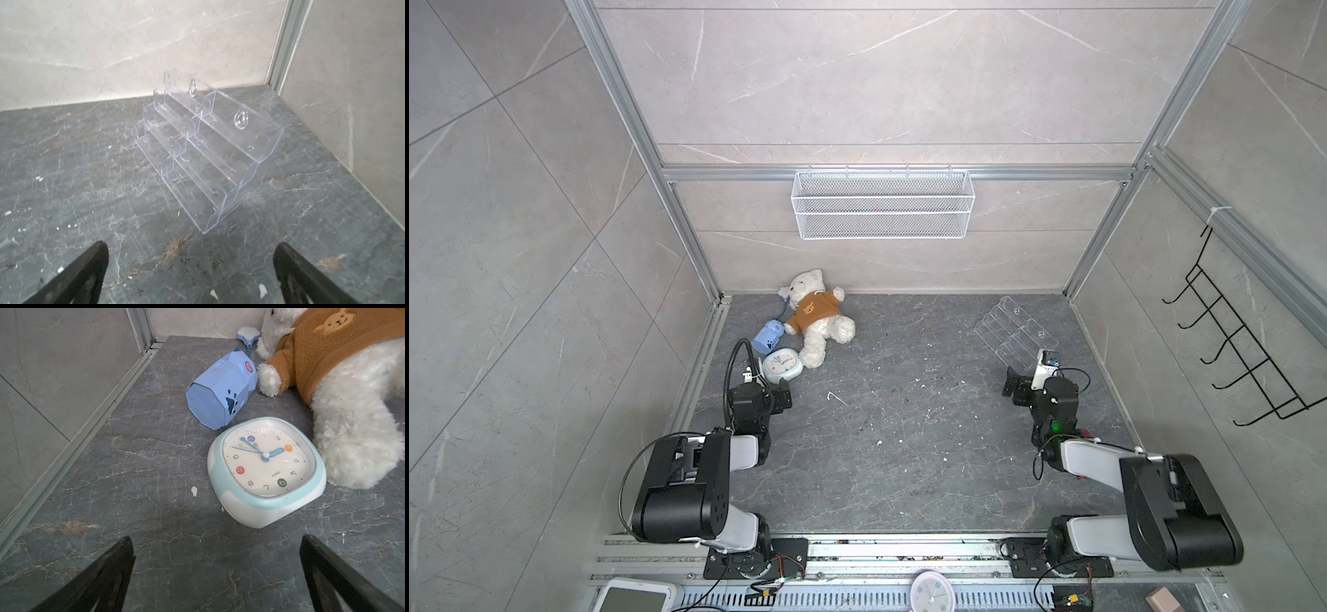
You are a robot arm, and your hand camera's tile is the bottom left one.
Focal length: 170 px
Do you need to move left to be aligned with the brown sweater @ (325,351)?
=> no
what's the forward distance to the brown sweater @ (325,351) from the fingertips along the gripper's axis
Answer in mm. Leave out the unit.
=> 154
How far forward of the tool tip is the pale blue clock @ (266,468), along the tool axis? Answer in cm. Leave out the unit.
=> 6.9
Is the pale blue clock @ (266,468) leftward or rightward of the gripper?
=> right
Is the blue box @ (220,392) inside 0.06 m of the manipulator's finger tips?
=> no
